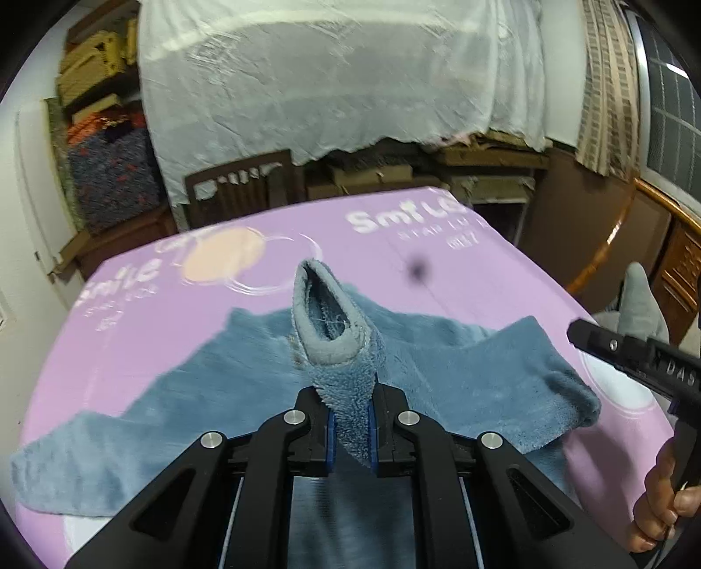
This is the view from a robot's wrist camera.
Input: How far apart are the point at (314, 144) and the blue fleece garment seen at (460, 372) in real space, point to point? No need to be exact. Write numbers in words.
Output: ninety-eight centimetres
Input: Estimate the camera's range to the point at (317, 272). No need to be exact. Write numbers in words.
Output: twelve centimetres
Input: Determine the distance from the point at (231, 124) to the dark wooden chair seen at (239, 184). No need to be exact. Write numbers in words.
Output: twenty-three centimetres
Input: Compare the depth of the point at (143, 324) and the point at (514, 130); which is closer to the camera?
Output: the point at (143, 324)
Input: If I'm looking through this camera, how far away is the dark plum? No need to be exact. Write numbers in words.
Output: not found
